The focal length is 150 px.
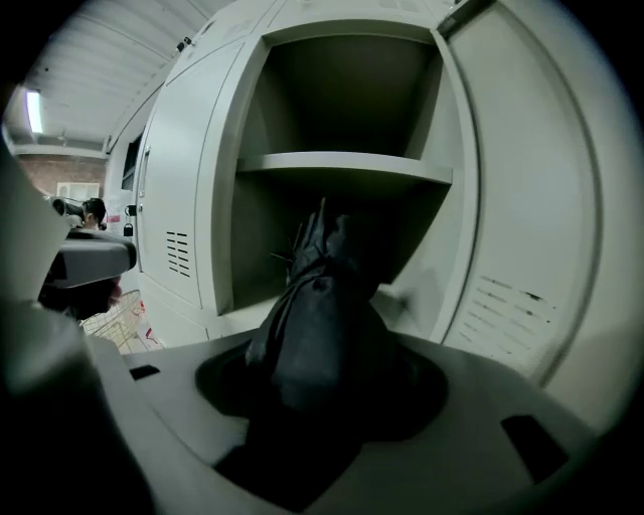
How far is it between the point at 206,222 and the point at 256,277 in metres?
0.14

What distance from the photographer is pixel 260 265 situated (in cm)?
27.3

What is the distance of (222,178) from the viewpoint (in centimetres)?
14.3

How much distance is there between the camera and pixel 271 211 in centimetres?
28.9

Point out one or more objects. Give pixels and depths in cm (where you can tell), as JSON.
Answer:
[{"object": "open locker", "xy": [227, 200], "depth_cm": 15.6}, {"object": "folded black umbrella", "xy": [317, 312]}, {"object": "shelf", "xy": [343, 166], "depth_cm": 15.8}]

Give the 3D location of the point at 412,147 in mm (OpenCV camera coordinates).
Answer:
(193, -232, 259)

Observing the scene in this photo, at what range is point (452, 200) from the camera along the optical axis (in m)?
0.14

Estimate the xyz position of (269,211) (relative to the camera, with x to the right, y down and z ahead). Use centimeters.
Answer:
(-10.4, -8.5, 28.1)

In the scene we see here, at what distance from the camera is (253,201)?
23.2 cm

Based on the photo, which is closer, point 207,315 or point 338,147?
point 207,315

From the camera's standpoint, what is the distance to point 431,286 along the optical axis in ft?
0.55

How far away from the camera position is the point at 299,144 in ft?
1.24

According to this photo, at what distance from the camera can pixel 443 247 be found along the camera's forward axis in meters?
0.15

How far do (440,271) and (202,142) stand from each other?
323 mm

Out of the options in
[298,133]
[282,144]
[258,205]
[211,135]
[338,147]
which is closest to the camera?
[211,135]

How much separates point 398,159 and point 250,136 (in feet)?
0.71

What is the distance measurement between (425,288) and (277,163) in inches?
10.04

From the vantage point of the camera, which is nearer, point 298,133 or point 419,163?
point 419,163
